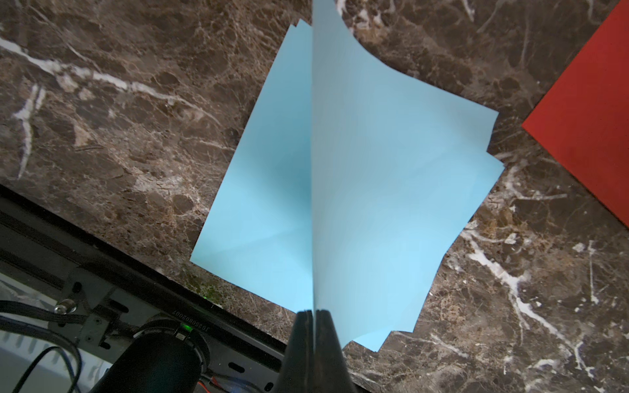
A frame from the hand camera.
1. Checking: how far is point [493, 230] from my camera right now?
Its depth is about 18.6 centimetres.
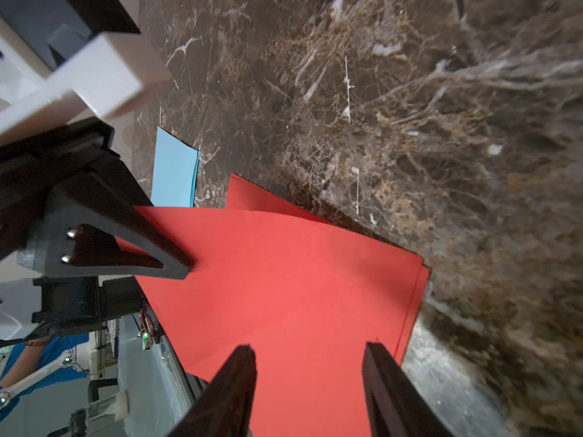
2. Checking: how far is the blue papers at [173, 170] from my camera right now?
Its depth is about 36.5 centimetres.
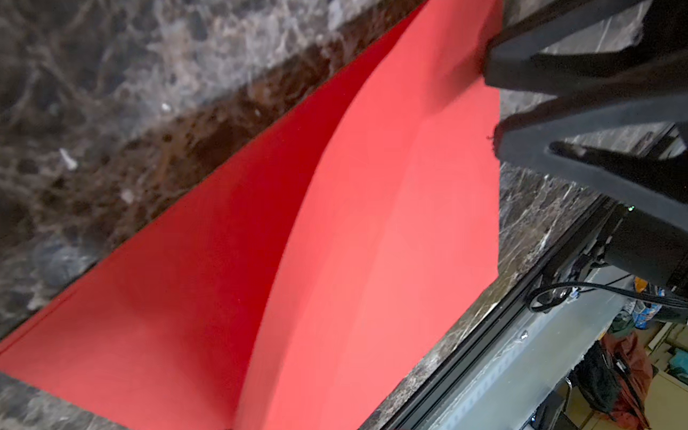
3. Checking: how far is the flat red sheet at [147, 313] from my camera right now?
Its depth is about 9.6 centimetres.
